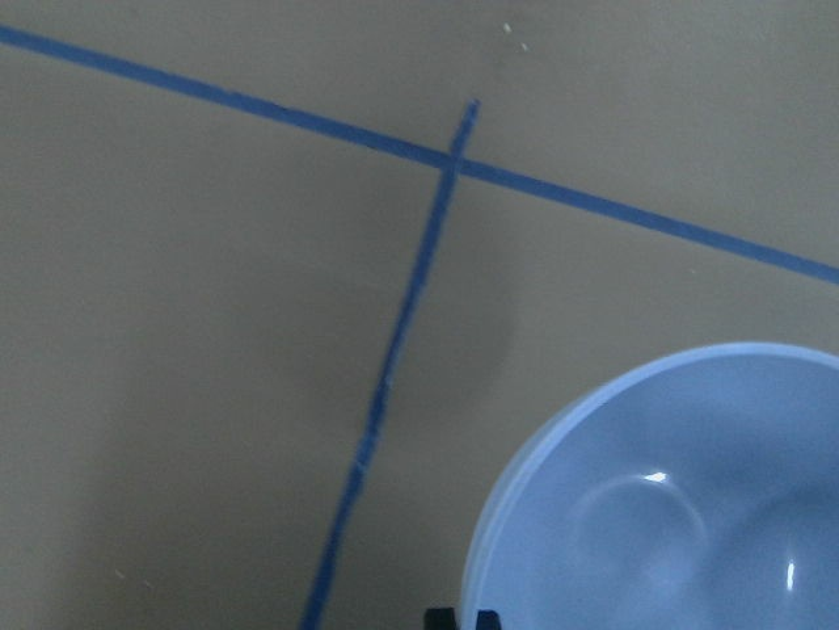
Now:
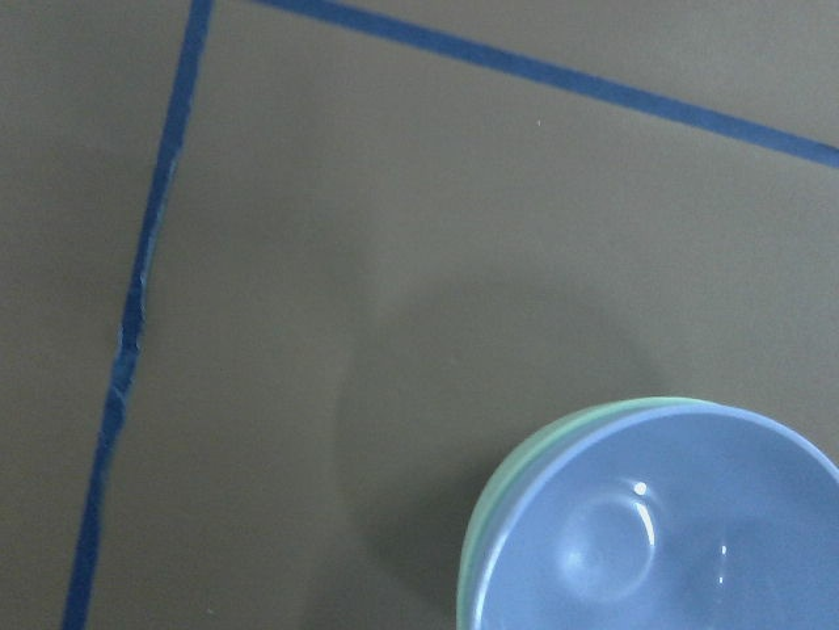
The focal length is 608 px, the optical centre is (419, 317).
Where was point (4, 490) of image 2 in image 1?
[272, 544]
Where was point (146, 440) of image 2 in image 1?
[379, 507]
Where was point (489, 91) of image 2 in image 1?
[637, 243]
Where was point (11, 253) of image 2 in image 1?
[283, 363]
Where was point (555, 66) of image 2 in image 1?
[686, 225]
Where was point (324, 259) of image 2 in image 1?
[513, 370]
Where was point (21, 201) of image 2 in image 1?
[292, 323]
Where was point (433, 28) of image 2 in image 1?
[596, 196]
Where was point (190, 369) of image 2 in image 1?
[413, 453]
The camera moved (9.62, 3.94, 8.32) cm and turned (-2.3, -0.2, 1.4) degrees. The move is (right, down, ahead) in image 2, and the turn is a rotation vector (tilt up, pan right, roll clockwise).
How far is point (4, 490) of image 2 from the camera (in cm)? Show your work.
Match in image 1: (272, 544)
Lens distortion: small
Corrected for the turn = (272, 544) rotated by (2.3, 0.2, -1.4) degrees = (282, 520)
Disparity in x = 282 - 4 = 278 px
Pixels from centre = 282 - 419 = -137 px
Depth = (focal length · move right - pixels from centre · move ahead) / disparity = (608 · 9.62 - (-137) · 8.32) / 278 = (5848.96 - (-1139.84)) / 278 = 6988.8 / 278 = 25.1 cm
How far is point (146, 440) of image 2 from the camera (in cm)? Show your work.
Match in image 1: (379, 507)
Lens distortion: small
Corrected for the turn = (379, 507) rotated by (2.3, 0.2, -1.4) degrees = (386, 481)
Disparity in x = 386 - 146 = 240 px
Pixels from centre = 386 - 419 = -33 px
Depth = (focal length · move right - pixels from centre · move ahead) / disparity = (608 · 9.62 - (-33) · 8.32) / 240 = (5848.96 - (-274.56)) / 240 = 6123.52 / 240 = 25.5 cm
